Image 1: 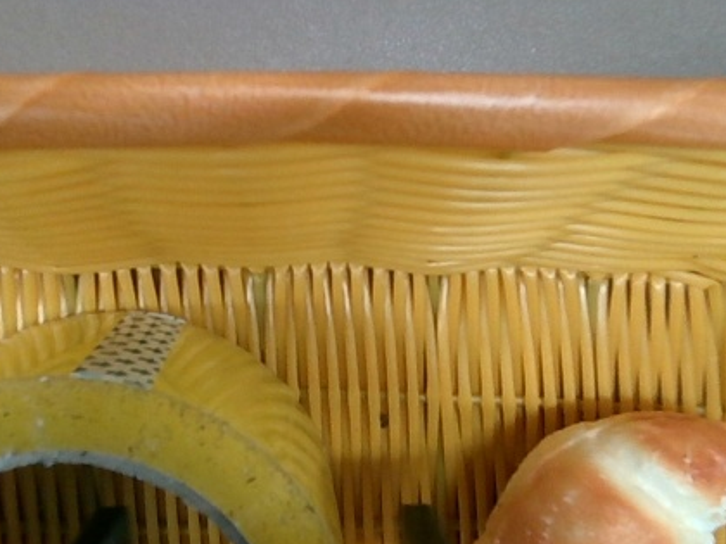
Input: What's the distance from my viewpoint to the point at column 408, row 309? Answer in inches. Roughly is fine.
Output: 7
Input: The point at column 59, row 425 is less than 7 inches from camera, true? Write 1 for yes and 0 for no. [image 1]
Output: 1
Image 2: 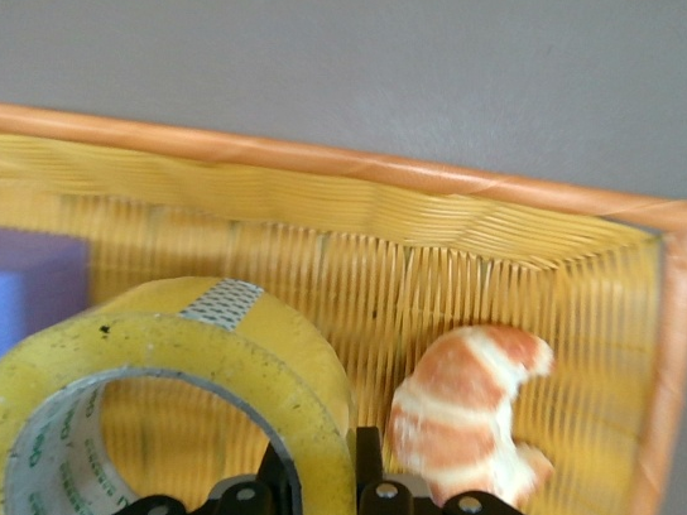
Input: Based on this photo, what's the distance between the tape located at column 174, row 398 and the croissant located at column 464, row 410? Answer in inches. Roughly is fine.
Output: 6
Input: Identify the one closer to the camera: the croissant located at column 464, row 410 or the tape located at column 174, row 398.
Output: croissant
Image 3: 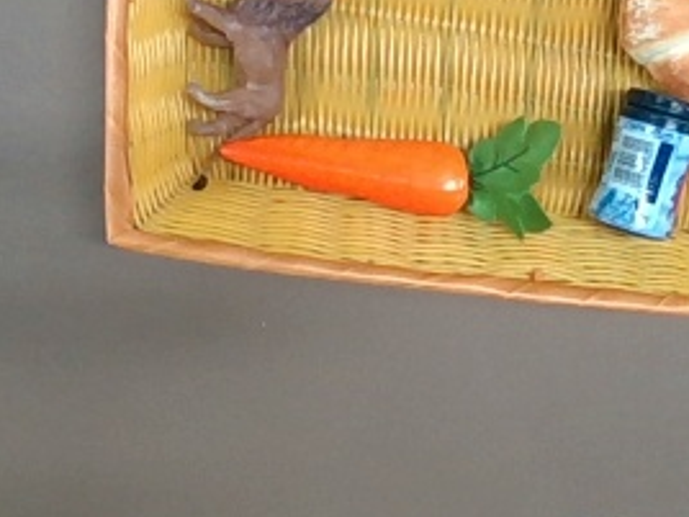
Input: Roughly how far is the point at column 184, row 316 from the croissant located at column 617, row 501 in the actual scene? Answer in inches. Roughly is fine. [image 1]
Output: 4
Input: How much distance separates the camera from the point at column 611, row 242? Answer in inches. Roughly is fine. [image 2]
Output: 8
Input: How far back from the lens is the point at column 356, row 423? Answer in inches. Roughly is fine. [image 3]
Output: 25
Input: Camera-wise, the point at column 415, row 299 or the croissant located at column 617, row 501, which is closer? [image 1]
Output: croissant located at column 617, row 501
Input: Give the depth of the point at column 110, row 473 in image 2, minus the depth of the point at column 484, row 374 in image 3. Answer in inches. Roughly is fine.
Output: -17
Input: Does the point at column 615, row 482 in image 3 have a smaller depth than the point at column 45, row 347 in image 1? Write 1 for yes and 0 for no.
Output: 0
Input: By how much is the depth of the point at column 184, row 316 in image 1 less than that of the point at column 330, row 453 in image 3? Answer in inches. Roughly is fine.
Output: 18
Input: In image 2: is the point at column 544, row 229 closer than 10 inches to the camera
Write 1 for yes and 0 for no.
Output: 1
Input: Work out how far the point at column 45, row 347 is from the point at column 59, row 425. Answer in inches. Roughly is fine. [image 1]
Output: 1
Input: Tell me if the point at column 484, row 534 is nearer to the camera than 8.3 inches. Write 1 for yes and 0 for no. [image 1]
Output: 1
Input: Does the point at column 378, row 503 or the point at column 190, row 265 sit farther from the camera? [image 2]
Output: point at column 190, row 265
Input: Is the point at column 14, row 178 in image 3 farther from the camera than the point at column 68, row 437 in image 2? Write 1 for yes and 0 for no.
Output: 1
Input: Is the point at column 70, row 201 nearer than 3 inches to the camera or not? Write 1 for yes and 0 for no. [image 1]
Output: 0
